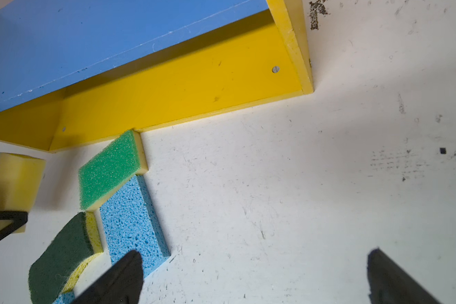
If a robot misplaced the shelved yellow sponge near (18, 170) onto the blue sponge near (133, 231)'s location, which direction in the image fixes it, left or right? -> left
Viewing this photo the right way up, on which side of the green sponge near (114, 165) does the shelved yellow sponge near (18, 170) appear: left or right? -> left
After a left-right mirror of this image, would the blue sponge near (133, 231) sit in the left or right half? -> right
To slide the green sponge near (114, 165) away from the centre of the photo, which side of it should you push on, left or right? -> right
